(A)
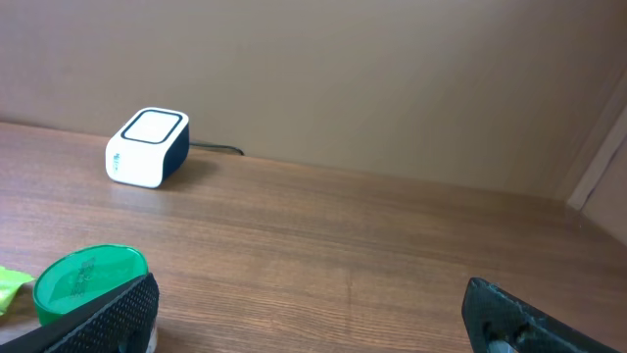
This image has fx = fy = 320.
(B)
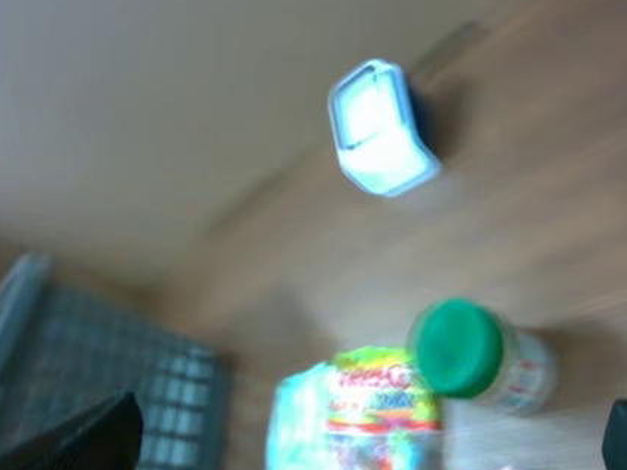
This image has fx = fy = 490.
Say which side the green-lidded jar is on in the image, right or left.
right

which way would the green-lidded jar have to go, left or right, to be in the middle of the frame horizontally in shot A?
right

